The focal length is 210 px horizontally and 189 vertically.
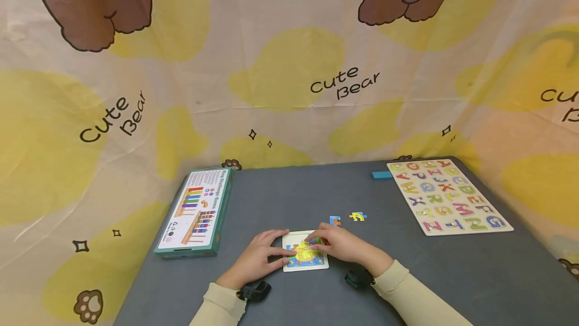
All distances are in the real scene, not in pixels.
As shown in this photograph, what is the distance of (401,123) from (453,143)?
9.22 inches

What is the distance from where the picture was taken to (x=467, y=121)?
0.687m

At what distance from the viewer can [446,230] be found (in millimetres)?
567

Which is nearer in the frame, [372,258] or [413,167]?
[372,258]

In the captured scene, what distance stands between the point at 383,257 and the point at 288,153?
45.4cm

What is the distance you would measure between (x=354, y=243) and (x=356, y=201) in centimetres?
21.3

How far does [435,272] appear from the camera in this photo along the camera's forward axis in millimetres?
486

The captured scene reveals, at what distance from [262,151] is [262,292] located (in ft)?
1.520

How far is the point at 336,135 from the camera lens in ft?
2.304

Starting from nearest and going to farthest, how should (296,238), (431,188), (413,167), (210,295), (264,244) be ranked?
1. (210,295)
2. (264,244)
3. (296,238)
4. (431,188)
5. (413,167)

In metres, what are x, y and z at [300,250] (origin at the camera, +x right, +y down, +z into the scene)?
(0.021, 0.254, 0.557)

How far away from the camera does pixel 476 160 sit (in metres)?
0.733

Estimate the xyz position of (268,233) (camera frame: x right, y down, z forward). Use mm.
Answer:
(-64, 203, 551)

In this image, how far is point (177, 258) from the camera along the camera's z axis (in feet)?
1.736

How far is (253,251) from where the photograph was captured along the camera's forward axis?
0.502m

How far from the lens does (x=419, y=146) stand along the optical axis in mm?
753

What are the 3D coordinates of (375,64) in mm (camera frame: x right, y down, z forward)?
(210, -277, 545)

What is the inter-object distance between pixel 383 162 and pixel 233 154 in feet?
1.812

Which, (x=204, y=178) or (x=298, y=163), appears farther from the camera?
(x=298, y=163)

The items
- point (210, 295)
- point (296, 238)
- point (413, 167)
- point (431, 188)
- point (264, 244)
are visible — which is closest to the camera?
point (210, 295)

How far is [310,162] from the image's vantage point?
2.595ft

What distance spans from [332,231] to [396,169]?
1.290ft
